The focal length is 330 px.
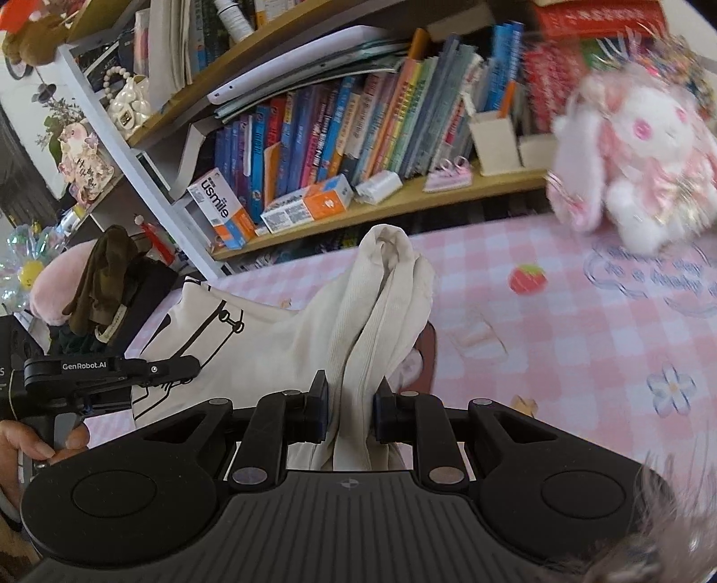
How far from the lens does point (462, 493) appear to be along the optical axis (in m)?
0.051

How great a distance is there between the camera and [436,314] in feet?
1.026

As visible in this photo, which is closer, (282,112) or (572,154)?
(572,154)

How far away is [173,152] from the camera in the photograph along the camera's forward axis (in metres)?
0.570

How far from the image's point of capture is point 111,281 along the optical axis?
585mm

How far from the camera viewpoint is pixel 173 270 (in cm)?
77.3

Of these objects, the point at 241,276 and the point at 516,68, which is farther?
the point at 241,276

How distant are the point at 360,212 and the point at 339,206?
1.57 inches

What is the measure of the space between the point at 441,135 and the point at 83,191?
2.342ft

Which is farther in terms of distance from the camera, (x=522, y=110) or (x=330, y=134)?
(x=330, y=134)

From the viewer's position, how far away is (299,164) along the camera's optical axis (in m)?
0.499

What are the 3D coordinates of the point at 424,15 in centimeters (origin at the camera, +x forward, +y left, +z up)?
(32.3, -10.5, 38.5)

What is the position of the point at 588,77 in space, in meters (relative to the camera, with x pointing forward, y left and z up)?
(0.215, -0.246, 0.225)

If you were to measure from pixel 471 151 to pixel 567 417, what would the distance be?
0.353 m

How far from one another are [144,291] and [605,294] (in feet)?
2.743

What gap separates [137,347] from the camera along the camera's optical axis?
1.946 feet

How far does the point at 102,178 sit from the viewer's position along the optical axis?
52.3 cm

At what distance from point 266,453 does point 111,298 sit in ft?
2.398

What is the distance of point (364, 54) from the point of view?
0.298 meters

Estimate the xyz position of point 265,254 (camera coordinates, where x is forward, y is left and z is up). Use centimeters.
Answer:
(64.4, 16.0, 8.7)

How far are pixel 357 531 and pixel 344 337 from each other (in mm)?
94

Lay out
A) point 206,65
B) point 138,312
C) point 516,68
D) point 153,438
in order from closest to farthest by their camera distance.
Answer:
point 153,438 → point 516,68 → point 206,65 → point 138,312

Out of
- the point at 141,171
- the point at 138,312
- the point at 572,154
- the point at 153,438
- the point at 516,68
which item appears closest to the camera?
the point at 153,438
